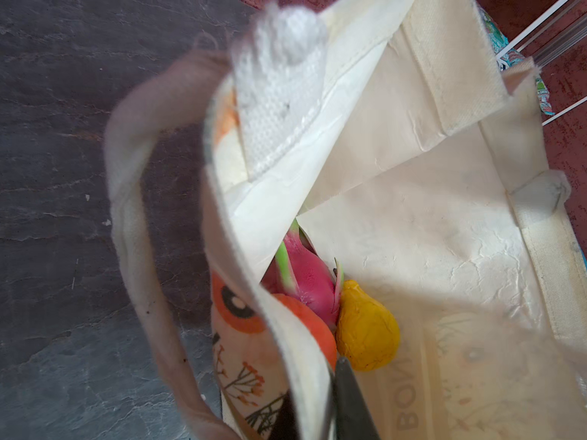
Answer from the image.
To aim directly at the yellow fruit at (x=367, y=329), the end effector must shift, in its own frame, down.
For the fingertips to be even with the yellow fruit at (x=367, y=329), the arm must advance 11.3 centimetres.
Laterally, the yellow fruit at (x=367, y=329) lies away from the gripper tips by 4.4 centimetres right.
